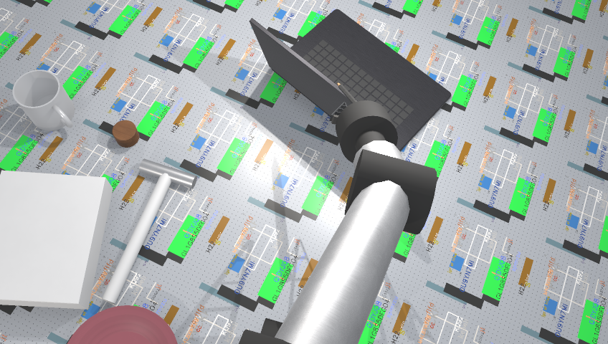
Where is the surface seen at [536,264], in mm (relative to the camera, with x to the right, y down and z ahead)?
(457, 182, 1044)

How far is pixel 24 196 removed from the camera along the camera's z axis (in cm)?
96.5

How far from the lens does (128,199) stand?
1036 millimetres

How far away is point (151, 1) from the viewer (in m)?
1.235

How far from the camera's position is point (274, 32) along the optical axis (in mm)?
1225

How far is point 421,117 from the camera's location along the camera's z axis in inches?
45.21

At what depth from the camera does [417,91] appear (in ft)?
3.854

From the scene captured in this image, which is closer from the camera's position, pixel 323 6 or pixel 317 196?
pixel 317 196

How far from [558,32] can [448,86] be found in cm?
33.8

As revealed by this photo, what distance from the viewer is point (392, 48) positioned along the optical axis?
1.232m

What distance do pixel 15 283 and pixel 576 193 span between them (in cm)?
109.2

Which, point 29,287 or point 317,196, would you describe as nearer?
point 29,287

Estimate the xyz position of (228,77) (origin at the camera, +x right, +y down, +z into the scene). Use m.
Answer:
(-0.166, -0.209, 1.167)

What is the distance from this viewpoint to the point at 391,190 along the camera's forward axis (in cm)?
58.9

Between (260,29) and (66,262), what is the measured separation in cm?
53.5

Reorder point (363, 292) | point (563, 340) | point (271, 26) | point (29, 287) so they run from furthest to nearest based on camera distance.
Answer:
1. point (271, 26)
2. point (563, 340)
3. point (29, 287)
4. point (363, 292)

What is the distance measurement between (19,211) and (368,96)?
2.374 ft

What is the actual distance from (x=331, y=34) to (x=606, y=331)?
2.715 feet

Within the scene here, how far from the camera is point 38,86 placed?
1.074m

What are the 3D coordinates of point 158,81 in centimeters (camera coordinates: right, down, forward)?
(-31.4, -19.6, 114.9)

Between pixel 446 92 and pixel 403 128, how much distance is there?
14.1 centimetres

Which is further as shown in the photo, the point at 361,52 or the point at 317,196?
the point at 361,52

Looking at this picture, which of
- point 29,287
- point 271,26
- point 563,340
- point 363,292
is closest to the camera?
point 363,292
